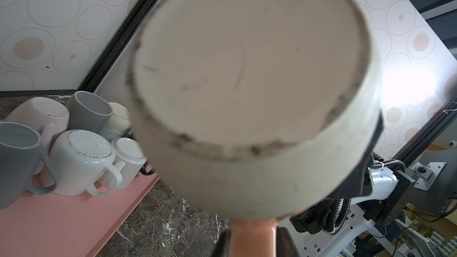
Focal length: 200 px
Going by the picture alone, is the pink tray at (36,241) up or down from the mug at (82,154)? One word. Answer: Down
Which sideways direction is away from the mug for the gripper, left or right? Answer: Right
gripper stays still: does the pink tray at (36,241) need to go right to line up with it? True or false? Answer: True
